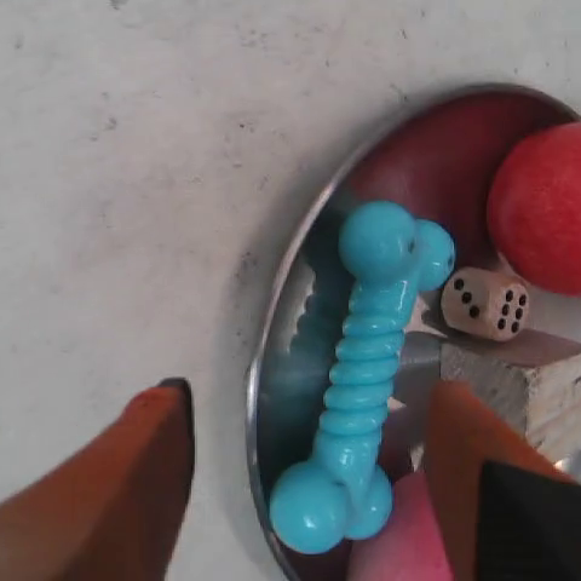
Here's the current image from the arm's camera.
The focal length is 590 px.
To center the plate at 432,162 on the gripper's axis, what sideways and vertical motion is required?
Move 5.2 cm right and 2.2 cm up.

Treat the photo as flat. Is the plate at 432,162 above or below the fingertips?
In the photo, the plate at 432,162 is above the fingertips.

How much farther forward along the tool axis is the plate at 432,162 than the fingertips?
Around 15.6 cm forward.

